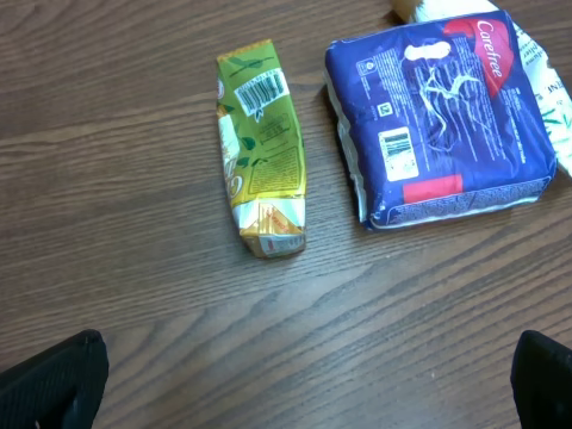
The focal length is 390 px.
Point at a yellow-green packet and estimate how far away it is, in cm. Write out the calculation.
Position in the image: (260, 132)
Endpoints: (250, 46), (275, 255)
Size in pixels = √((275 − 250)² + (255 − 46)²) = 210 px
Real size ≈ 13.5 cm
Distance from the camera = focal length × real size ÷ size in pixels = 390 × 13.5 ÷ 210 = 25.1 cm
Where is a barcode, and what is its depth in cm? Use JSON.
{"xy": [266, 88], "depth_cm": 24.3}
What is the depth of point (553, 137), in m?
0.27
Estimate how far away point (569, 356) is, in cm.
7.3
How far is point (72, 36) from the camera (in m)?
0.32
